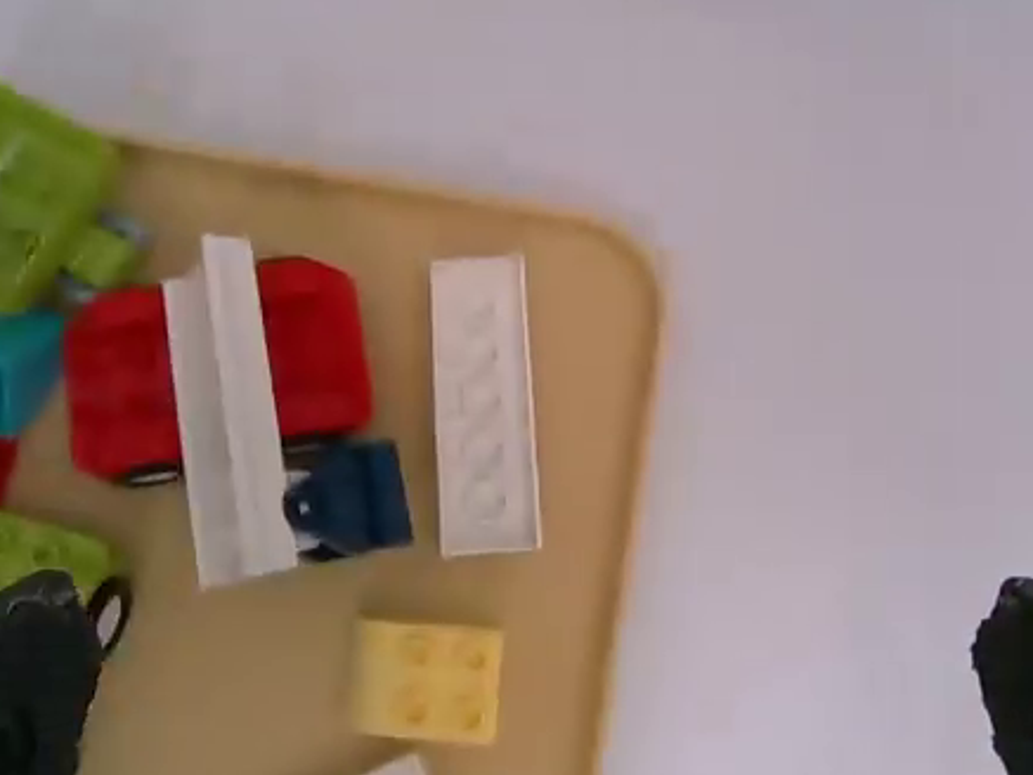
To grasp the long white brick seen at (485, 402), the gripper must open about 32 millimetres.
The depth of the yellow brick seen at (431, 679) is 272 millimetres.
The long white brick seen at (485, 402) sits 302 millimetres from the camera.
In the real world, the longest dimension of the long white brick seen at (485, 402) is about 96 millimetres.
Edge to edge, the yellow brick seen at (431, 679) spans 43 millimetres.
